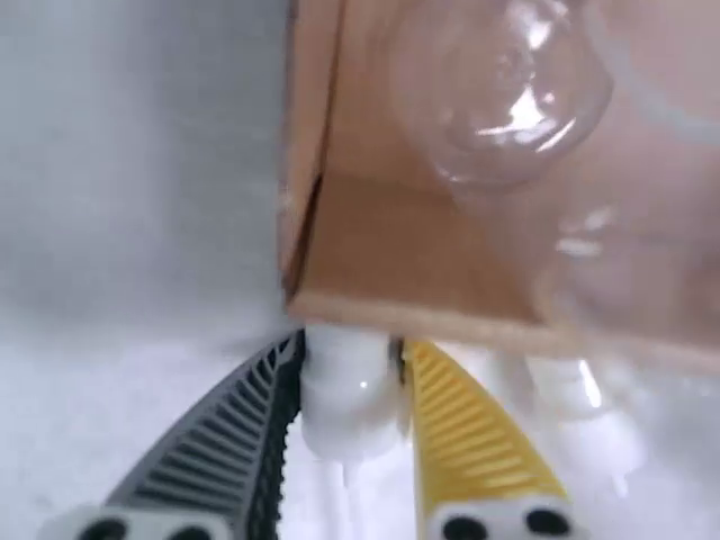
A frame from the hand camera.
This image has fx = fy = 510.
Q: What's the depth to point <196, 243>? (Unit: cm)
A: roughly 12.5 cm
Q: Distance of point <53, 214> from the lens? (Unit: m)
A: roughly 0.121 m
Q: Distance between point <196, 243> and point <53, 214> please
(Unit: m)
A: roughly 0.034 m
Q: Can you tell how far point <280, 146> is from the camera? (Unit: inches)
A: roughly 4.6 in
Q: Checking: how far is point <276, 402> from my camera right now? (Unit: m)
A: roughly 0.102 m
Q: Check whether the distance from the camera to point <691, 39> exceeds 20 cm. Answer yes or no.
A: no
